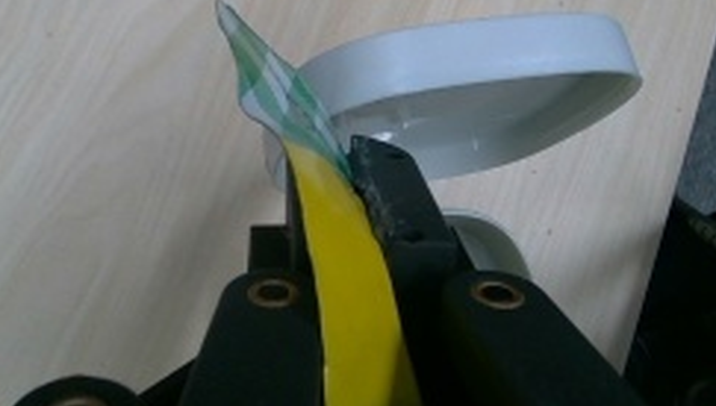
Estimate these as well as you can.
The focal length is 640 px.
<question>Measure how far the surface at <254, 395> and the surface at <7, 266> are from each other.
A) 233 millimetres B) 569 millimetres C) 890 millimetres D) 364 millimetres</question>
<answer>A)</answer>
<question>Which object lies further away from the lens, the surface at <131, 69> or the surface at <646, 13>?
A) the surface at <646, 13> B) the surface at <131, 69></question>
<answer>A)</answer>
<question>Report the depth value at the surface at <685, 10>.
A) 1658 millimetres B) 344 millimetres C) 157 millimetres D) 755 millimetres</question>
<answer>B)</answer>
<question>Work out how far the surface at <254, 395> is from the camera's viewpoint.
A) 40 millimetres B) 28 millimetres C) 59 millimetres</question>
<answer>C)</answer>
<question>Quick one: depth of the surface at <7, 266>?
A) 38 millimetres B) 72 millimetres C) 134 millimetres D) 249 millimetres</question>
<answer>D)</answer>
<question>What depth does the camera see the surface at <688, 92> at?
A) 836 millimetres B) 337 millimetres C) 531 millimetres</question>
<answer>B)</answer>
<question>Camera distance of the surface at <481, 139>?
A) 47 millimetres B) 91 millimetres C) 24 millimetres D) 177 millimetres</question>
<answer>D)</answer>
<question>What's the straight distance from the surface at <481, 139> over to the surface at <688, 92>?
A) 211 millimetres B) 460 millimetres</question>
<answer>A)</answer>
